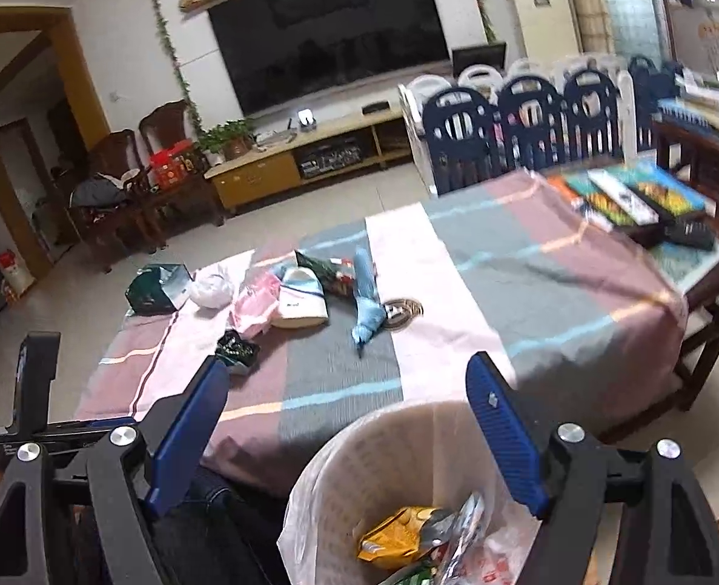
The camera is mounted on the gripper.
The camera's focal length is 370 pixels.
**Figure out the depth difference between the spot at pixel [182, 141] and the closer waste bin at [355, 450]
(in feet) Digits only.**
7.1

**Figure out the depth difference between the spot at pixel [128, 259] and the closer spot at pixel [384, 115]
(in feet) Digits only.**
1.3

**Say the depth of the spot at pixel [99, 5]. (in feet) Digits only.**
6.1

**the depth at the spot at pixel [428, 56] in feet? Digits only.**
7.8

**Estimate the distance between the camera and the spot at pixel [115, 101]. (in feet) Digits only.**
7.9

**Depth estimate for the spot at pixel [311, 50], please. (in feet) Digits only.**
7.6

